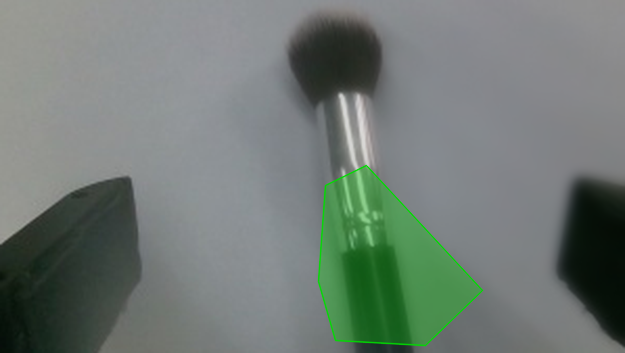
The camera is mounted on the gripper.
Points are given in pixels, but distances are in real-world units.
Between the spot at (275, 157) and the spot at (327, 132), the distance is 2.5 cm.
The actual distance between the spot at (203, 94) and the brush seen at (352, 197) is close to 7.5 cm.
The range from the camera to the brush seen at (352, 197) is 14.0 cm.
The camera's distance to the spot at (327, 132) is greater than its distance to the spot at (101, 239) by 7.1 cm.
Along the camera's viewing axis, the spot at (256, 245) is 15.4 cm out.
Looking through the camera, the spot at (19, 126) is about 17.8 cm away.
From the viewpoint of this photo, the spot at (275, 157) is 16.4 cm away.
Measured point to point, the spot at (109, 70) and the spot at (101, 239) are 12.7 cm apart.
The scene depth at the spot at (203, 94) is 17.5 cm.
